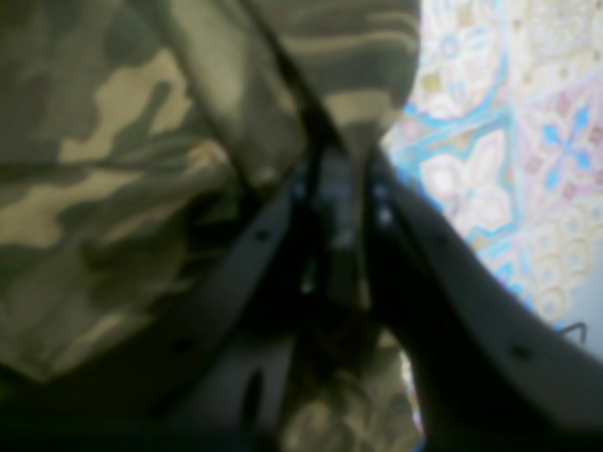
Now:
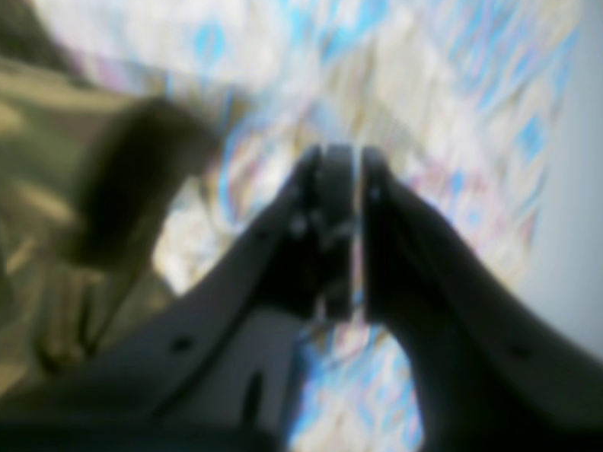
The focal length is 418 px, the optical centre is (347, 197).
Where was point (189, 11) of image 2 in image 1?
out of view
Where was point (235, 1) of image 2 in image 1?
out of view
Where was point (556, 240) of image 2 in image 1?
out of view
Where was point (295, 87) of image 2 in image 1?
out of view
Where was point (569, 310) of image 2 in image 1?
out of view
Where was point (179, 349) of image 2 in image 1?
on the gripper
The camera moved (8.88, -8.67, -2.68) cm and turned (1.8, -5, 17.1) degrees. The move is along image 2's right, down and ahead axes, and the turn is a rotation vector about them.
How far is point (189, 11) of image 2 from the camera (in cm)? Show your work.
In image 1: out of view, so can't triangulate
Estimated depth ≈ 23.1 cm
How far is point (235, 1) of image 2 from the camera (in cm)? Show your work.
In image 1: out of view, so can't triangulate
Estimated depth ≈ 24.0 cm
